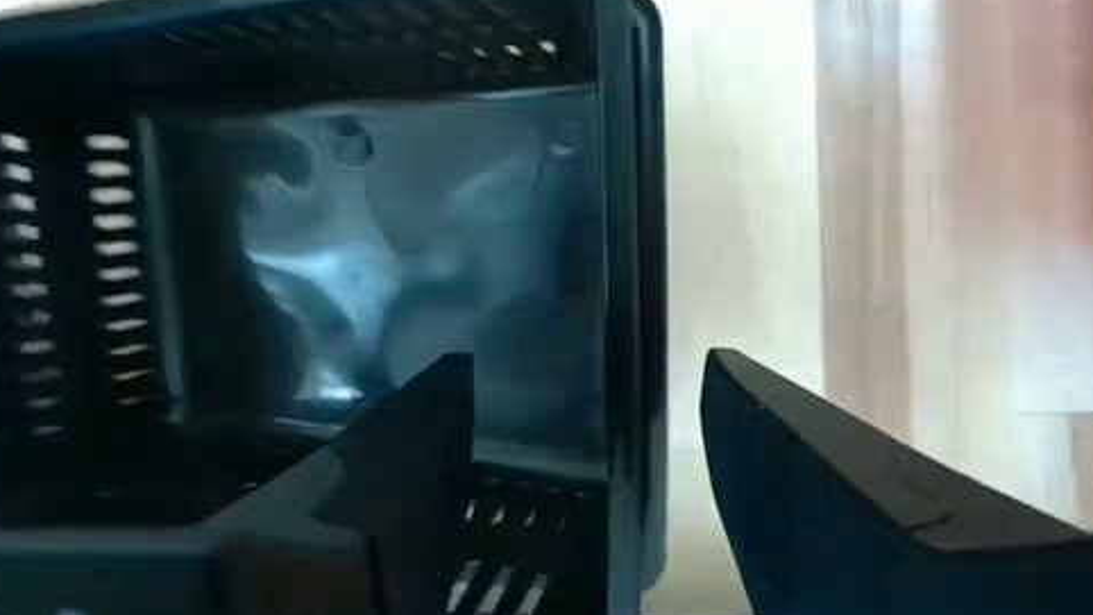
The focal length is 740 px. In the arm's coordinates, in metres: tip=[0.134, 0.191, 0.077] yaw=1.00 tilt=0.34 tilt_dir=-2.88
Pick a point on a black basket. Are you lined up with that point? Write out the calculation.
Black basket: at (264, 232)
Going straight down, the gripper lands at: (592, 374)
Gap right in the image ~ -0.108 m
Gap up in the image ~ 0.013 m
Image right, in the arm's axes = (cos(yaw), sin(yaw)) = (cos(1.00), sin(1.00)) = (0.540, 0.841)
Image up, in the arm's axes = (-sin(yaw), cos(yaw)) = (-0.841, 0.540)
Move = gap right * image right + gap up * image up = -0.108 * (0.540, 0.841) + 0.013 * (-0.841, 0.540) = (-0.069, -0.084) m
Target = tip + move = (0.134, 0.191) + (-0.069, -0.084) = (0.065, 0.107) m
Distance to move = sqrt((-0.069)**2 + (-0.084)**2) = 0.109 m
Lined up (within 0.02 m)? 0.109 >= 0.02, so no
